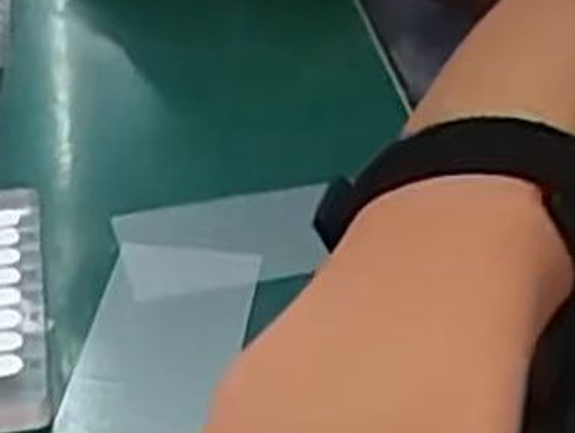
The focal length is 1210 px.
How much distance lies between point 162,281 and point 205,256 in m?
0.021

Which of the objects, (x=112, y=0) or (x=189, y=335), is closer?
(x=189, y=335)

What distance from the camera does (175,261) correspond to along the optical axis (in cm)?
45.9

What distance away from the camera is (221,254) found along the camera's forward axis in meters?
0.464

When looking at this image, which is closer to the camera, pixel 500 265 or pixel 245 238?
pixel 500 265

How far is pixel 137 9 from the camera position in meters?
0.799

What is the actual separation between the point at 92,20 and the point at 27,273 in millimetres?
420

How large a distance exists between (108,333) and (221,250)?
54 millimetres

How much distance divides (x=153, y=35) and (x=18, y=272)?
1.365 feet

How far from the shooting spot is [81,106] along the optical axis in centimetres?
95.2

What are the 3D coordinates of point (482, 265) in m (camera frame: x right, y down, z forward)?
(0.041, 0.010, 0.256)

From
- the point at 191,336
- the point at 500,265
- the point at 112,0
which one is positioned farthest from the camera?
the point at 112,0

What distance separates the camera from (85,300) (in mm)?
1184

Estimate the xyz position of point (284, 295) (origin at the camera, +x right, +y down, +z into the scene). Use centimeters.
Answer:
(-0.1, 3.0, 45.2)

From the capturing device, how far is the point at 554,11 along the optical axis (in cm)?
35.8

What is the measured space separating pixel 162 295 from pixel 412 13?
367mm

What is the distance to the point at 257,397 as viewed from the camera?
22.4cm

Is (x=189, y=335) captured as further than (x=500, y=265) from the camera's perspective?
Yes

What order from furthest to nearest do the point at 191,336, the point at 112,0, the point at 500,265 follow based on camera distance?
1. the point at 112,0
2. the point at 191,336
3. the point at 500,265

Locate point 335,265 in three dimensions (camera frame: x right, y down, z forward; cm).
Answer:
(1.1, 1.1, 27.4)

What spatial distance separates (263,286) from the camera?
0.449 m

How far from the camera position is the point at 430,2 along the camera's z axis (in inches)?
29.19
